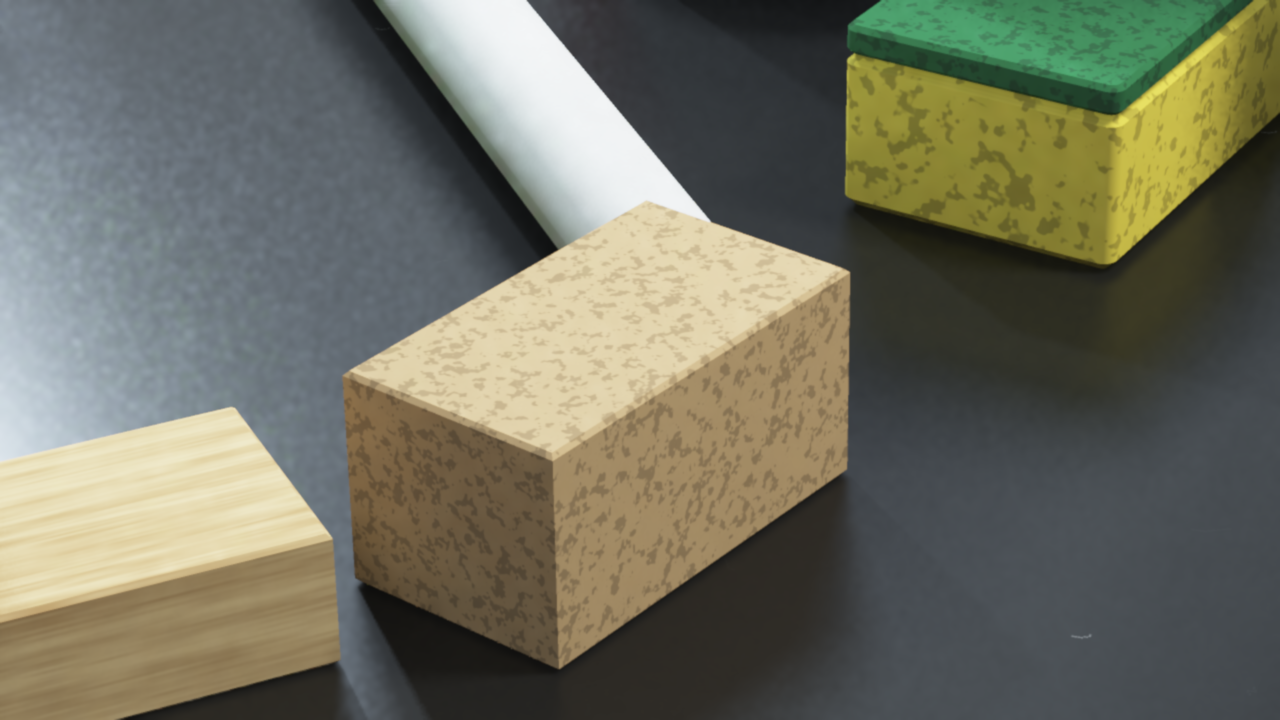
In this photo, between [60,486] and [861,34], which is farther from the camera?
[861,34]

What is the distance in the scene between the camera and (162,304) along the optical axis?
679 mm

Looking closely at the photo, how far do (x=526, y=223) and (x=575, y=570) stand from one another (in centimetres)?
15.1

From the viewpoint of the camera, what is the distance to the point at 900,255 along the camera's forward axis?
27.23 inches

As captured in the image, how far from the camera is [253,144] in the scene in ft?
2.419

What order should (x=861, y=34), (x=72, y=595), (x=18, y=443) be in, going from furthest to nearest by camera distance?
(x=861, y=34)
(x=18, y=443)
(x=72, y=595)

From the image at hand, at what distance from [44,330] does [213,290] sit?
33 mm

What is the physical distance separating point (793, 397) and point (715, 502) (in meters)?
0.023

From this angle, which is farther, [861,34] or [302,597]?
[861,34]

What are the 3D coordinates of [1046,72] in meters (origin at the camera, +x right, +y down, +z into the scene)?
(0.074, -0.052, 0.672)

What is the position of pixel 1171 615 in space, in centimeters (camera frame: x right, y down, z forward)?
(8.4, 4.0, 58.3)

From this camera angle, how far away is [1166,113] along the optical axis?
0.687 meters

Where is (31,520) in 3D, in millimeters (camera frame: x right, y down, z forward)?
(-94, 25, 568)

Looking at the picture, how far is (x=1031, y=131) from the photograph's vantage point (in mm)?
679

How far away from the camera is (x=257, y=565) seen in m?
0.560

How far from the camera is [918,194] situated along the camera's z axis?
0.699m

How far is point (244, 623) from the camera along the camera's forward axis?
22.18 inches

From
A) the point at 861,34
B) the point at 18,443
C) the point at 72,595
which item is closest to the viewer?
the point at 72,595

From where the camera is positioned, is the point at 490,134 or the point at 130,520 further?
the point at 490,134

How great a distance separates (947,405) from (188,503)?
5.62 inches

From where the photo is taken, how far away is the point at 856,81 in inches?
27.38

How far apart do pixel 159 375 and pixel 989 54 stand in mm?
162

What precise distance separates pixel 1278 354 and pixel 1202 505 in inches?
2.15
